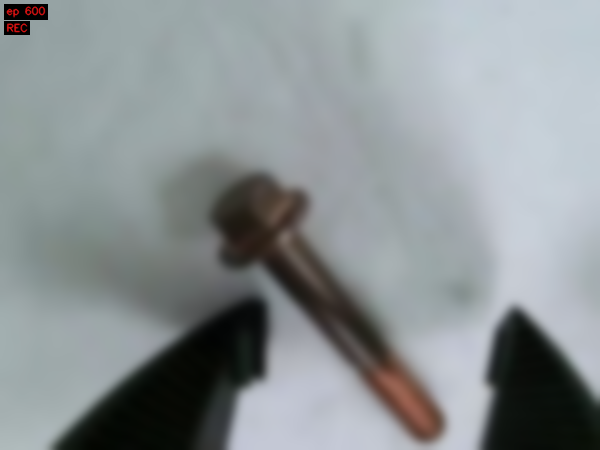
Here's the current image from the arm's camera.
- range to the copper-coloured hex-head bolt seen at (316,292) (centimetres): 11.8
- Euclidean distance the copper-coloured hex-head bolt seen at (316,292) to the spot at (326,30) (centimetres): 5.6
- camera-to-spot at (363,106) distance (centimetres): 11.8
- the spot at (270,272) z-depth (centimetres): 11.7
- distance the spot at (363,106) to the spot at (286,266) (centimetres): 3.9
